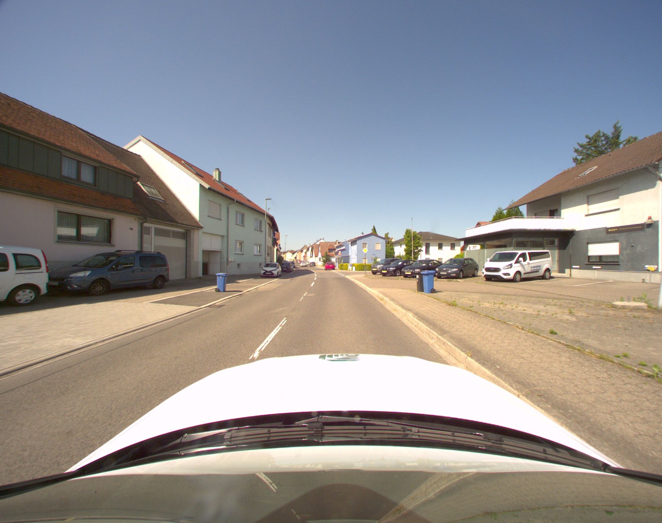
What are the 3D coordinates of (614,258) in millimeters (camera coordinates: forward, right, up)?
(16160, 18206, 110)

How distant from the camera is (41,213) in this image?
9.80m

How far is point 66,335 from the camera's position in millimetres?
5141

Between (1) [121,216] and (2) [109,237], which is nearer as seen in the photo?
(1) [121,216]

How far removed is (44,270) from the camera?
26.3 ft

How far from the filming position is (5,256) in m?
8.16

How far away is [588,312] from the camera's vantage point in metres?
5.84

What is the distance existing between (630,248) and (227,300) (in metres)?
22.7

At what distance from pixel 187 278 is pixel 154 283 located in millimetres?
5976

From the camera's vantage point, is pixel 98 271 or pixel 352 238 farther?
pixel 352 238

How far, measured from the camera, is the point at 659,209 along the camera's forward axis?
1349 cm

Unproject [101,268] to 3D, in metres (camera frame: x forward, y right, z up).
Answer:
(9.91, -9.35, -0.34)

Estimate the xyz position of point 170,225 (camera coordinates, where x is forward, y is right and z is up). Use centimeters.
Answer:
(1616, -1080, 221)

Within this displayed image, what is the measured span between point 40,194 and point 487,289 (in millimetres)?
18802

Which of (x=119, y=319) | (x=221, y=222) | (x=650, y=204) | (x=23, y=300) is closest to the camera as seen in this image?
(x=119, y=319)

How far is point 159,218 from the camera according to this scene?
14908 millimetres

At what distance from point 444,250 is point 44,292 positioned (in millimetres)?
49767

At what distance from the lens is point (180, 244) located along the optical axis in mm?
17489

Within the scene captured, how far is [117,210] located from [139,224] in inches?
64.4

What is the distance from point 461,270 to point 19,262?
2084 centimetres

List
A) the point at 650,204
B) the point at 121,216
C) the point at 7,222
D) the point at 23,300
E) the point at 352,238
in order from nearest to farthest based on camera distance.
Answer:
1. the point at 23,300
2. the point at 7,222
3. the point at 121,216
4. the point at 650,204
5. the point at 352,238

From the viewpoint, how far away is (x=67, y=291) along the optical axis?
909cm

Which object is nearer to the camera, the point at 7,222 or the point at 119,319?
the point at 119,319
